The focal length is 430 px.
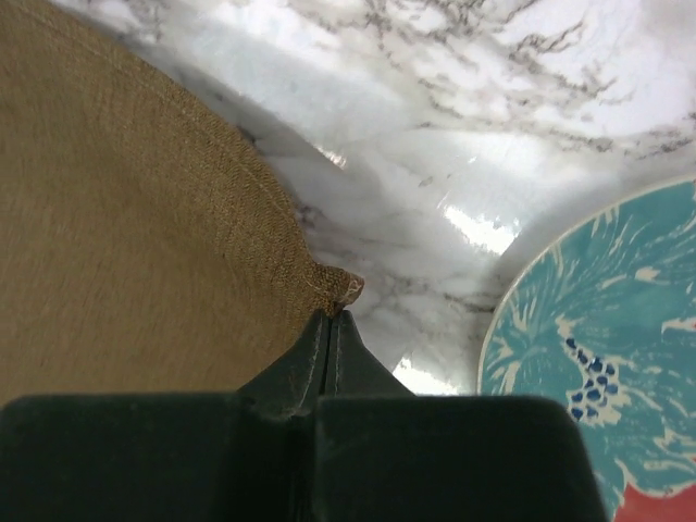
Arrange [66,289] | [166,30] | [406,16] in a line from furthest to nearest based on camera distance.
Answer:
[66,289] > [166,30] > [406,16]

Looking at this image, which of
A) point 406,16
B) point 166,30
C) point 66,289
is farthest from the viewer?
point 66,289

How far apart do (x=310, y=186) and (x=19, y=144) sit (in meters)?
0.182

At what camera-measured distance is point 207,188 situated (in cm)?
22.1

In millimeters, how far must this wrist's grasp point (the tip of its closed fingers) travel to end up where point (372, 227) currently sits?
100

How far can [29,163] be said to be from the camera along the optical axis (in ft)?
0.853

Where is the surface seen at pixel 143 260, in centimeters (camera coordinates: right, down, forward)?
(-12.8, -0.2, 26.1)

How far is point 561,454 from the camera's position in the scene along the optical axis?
31 mm

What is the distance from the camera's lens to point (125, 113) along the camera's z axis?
227 mm

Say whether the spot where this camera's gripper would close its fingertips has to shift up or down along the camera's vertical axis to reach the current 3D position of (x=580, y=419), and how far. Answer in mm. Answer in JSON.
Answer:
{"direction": "down", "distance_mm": 65}

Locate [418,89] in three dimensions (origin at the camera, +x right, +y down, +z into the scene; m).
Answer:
(0.035, -0.091, 0.223)

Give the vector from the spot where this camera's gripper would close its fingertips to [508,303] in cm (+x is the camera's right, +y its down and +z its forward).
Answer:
(8.4, 0.0, 6.1)

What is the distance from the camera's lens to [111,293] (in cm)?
27.0

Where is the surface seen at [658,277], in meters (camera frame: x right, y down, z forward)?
(0.152, 0.007, 0.208)

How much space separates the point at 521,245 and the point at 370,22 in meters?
0.142

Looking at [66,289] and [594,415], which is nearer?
[594,415]

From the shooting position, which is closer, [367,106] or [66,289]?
[367,106]

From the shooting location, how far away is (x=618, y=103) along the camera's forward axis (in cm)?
20.9

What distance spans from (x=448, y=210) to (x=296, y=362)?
0.158 m

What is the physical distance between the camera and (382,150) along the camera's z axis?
0.758ft

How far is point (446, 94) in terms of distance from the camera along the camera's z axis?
22.1 cm

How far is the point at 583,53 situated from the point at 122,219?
0.268 m

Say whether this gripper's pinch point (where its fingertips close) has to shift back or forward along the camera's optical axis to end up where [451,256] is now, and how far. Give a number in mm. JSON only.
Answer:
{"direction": "forward", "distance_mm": 86}

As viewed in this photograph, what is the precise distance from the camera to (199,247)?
0.239 meters

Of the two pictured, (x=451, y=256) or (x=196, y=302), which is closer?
(x=451, y=256)

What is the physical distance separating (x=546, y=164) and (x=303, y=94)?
13.4 centimetres

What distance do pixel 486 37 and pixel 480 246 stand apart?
0.348ft
